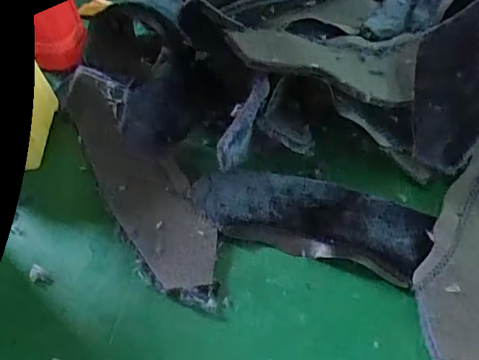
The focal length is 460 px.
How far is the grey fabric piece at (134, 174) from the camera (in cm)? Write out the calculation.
Edge pixels: (76, 69), (210, 285)
Physical size ≈ 30.3 cm
Apparent size = √((210 - 76)² + (285 - 69)²) = 254 px
Distance from the camera = focal length × physical size / apparent size = 460 × 30.3 / 254 = 54.9 cm
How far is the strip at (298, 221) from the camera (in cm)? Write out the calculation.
Edge pixels: (193, 183), (428, 253)
Physical size ≈ 28.6 cm
Apparent size = √((428 - 193)² + (253 - 183)²) = 245 px
Distance from the camera = focal length × physical size / apparent size = 460 × 28.6 / 245 = 53.7 cm
